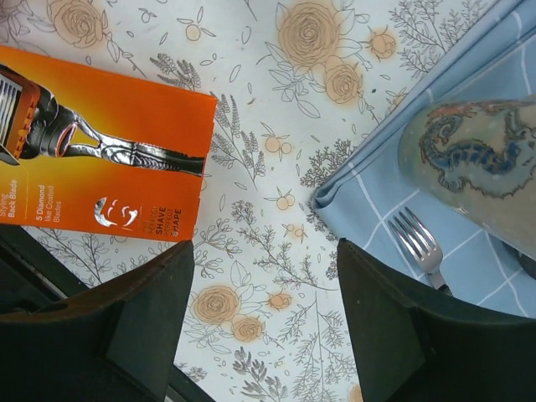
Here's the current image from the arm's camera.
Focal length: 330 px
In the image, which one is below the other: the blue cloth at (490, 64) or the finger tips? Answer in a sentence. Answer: In the image, the finger tips are below the blue cloth at (490, 64).
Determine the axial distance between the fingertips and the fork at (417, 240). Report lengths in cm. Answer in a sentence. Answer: The fork at (417, 240) lies ahead of the gripper tips, along the gripper axis, by 8.2 cm.
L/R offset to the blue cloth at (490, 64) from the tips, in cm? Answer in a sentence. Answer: The lateral shift required before the jaws line up with the blue cloth at (490, 64) is 17.5 cm to the right.
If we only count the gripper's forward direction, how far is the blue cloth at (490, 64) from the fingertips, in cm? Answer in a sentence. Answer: Measured along the approach axis, the fingertips are short of the blue cloth at (490, 64) by 16.8 cm.
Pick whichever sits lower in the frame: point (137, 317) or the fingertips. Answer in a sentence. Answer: In the frame, point (137, 317) appears lower than the fingertips.
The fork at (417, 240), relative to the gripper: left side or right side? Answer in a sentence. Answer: The side of the gripper that the fork at (417, 240) is on is the right.
